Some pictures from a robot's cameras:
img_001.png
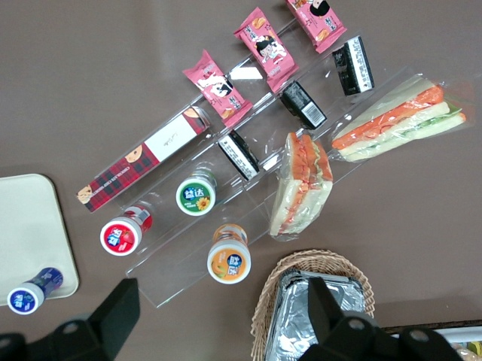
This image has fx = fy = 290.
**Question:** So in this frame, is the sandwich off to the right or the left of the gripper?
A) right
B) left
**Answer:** A) right

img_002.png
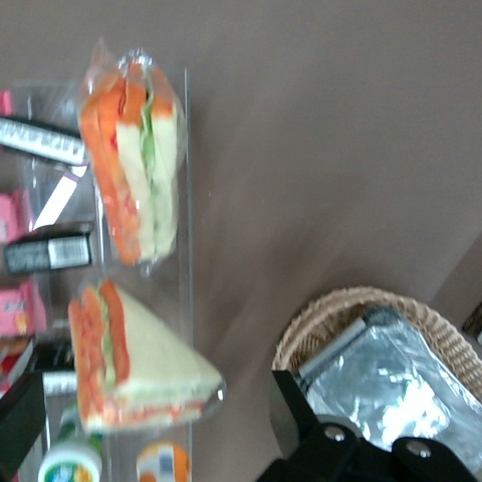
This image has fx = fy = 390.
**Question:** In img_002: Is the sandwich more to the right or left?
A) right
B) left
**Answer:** B) left

